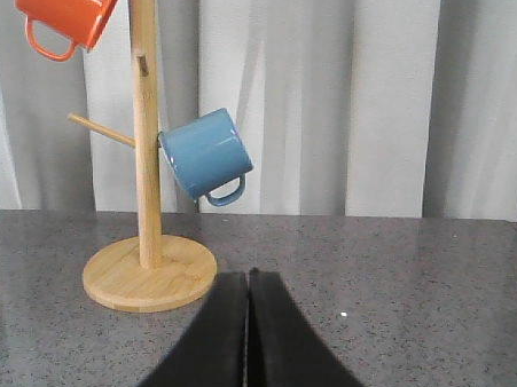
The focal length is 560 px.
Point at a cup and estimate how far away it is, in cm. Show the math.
Pixel: (204, 150)
Edge pixels: (175, 176), (242, 145)
Size in pixels = sqrt((242 - 175)**2 + (176 - 145)**2) = 74 px
Actual size ~ 6.5 cm
Distance = focal length * actual size / size in pixels = 560 * 6.5 / 74 = 49.2 cm
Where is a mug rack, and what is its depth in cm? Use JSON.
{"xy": [153, 270], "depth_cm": 55.5}
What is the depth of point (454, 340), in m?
0.483
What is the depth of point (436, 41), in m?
0.636
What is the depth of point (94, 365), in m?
0.443
